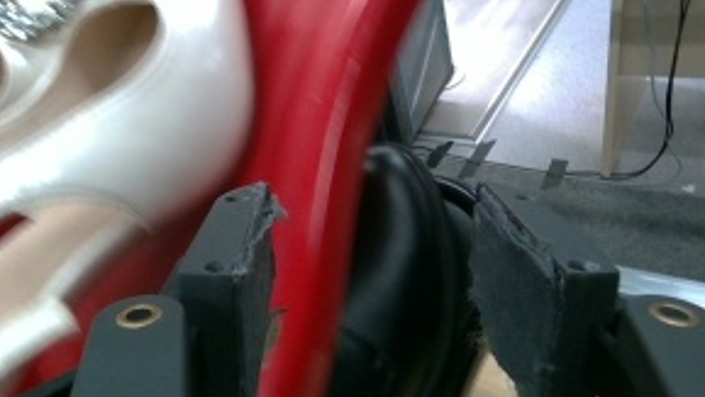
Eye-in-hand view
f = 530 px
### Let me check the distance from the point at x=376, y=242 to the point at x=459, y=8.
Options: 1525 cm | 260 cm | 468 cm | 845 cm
260 cm

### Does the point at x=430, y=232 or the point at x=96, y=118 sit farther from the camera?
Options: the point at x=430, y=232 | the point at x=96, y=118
the point at x=430, y=232

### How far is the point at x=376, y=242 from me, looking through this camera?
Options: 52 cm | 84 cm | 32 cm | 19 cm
32 cm

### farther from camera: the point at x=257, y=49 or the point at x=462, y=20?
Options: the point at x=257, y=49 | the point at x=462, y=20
the point at x=462, y=20

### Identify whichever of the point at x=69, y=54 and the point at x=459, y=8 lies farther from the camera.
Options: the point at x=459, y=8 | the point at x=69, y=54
the point at x=459, y=8

